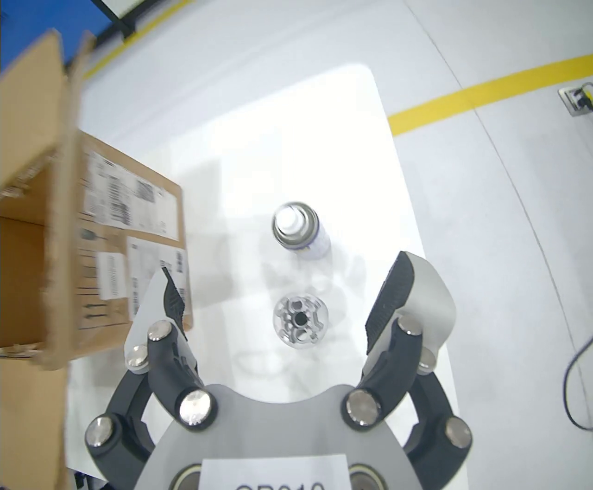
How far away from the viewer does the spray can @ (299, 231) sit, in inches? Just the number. 7.7
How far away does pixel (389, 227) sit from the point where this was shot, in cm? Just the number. 27.2
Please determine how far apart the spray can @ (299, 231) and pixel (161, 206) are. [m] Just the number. 0.232
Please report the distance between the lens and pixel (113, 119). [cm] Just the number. 146.4
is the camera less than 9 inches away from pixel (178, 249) No.
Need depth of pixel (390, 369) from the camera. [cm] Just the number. 7.0
